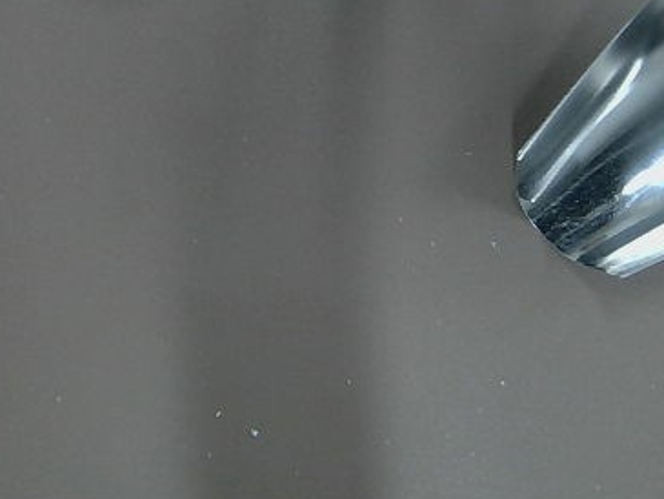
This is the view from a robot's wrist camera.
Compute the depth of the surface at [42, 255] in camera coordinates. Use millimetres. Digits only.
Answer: 413
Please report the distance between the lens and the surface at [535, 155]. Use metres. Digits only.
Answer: 0.370
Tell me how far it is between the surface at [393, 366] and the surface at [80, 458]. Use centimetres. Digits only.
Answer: 16.0
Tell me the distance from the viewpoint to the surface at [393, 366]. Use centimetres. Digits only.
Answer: 39.7
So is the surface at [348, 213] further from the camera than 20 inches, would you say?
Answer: No
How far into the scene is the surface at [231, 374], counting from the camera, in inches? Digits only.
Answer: 16.0
